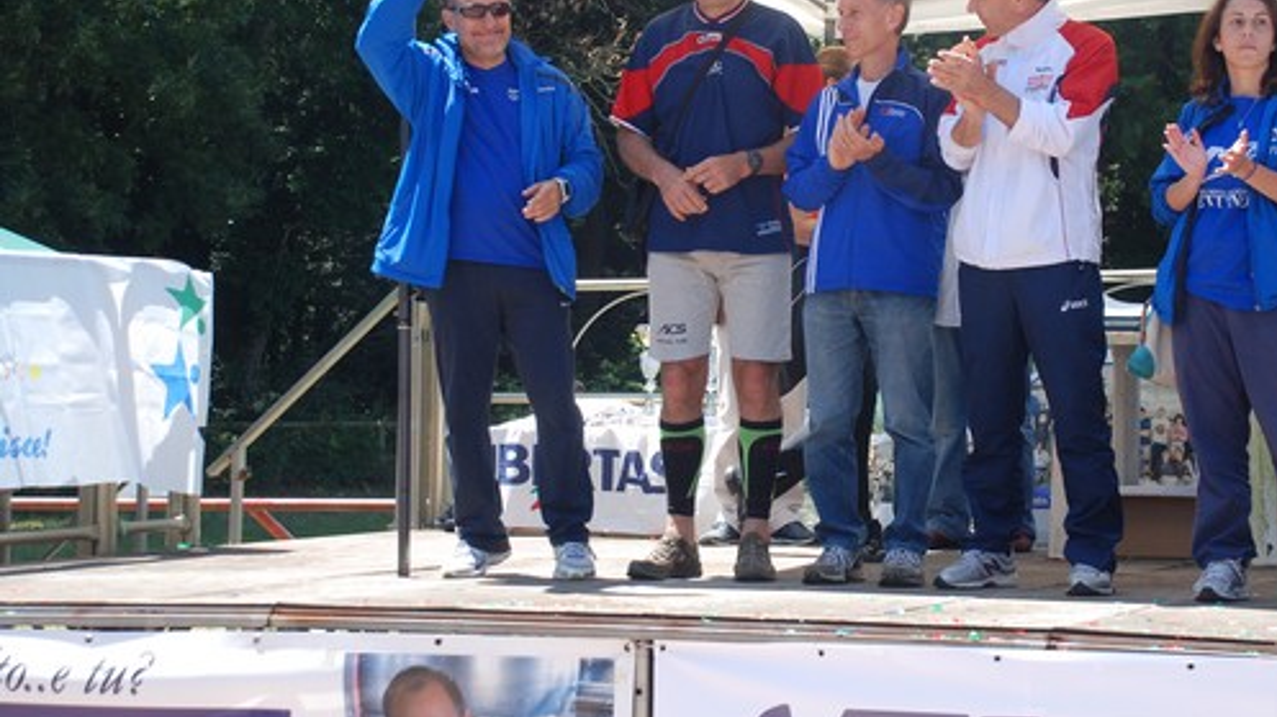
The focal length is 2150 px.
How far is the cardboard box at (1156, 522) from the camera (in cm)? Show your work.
Edge pixels: (1123, 522), (1194, 522)
Actual span: about 24.3 cm
Apparent span = 1194 - 1123 = 71 px
Distance from the camera = focal length * actual span / apparent span = 2150 * 24.3 / 71 = 735.8 cm
